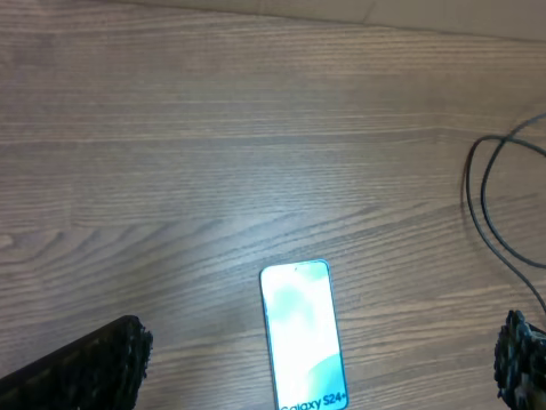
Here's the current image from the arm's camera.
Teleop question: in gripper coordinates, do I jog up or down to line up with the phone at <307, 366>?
Move down.
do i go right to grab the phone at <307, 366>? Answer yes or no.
No
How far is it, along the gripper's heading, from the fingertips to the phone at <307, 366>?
I'd say 8.0 inches.
